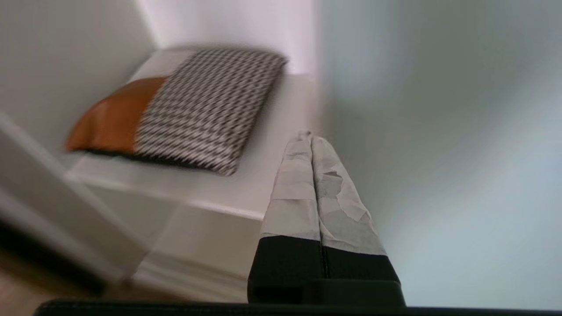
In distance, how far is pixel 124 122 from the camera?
23.75 inches

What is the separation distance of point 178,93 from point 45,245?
2.050 feet

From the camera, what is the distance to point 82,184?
724 millimetres

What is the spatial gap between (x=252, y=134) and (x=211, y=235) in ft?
1.667

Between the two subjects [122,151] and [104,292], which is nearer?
[122,151]

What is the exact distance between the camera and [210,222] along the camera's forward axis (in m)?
1.046

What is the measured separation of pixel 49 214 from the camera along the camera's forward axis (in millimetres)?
677

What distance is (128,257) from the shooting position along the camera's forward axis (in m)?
0.936

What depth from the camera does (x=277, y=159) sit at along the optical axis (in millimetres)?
617

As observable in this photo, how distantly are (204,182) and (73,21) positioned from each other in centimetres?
48.4

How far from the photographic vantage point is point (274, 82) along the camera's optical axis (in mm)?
747

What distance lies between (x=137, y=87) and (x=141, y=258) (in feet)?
2.083

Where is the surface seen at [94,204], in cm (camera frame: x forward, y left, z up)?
(77.8, 52.4, -12.6)

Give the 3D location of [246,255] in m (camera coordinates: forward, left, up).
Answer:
(0.953, 0.126, -0.323)

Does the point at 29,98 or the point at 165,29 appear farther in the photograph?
the point at 165,29

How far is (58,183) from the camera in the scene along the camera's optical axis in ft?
2.245

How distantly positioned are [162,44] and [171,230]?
644mm

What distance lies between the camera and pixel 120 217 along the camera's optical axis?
33.72 inches

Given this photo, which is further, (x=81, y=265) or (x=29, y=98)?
(x=81, y=265)

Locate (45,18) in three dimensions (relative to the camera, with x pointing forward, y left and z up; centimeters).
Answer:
(58.8, 50.1, 29.5)

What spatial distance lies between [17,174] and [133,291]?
2.006 feet
